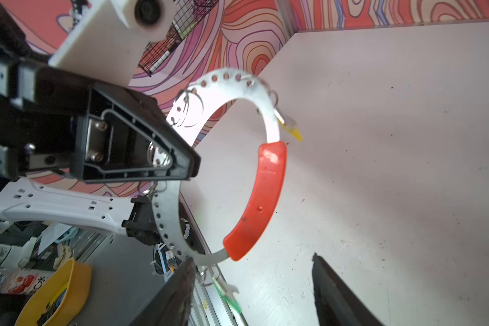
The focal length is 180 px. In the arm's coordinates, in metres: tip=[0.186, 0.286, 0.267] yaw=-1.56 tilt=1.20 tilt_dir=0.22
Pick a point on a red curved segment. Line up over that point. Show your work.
Red curved segment: pixel (243, 237)
Going straight down, the gripper lands at: (332, 300)
Offset right in the picture ≈ -0.011 m
Offset up in the picture ≈ 0.020 m
Picture right, in the arm's axes = (cos(yaw), sin(yaw)) = (cos(-1.56), sin(-1.56)) = (0.011, -1.000)
Picture up, in the arm's axes = (-sin(yaw), cos(yaw)) = (1.000, 0.011)
Move = offset right × picture right + offset up × picture up = -0.011 × (0.011, -1.000) + 0.020 × (1.000, 0.011) = (0.020, 0.011) m
New position = tip + move = (0.186, 0.286) + (0.020, 0.011) = (0.206, 0.297) m
Length of the move = √(0.020² + 0.011²) = 0.023 m
Lined up before moving (within 0.02 m)? 0.023 ≥ 0.02, so no
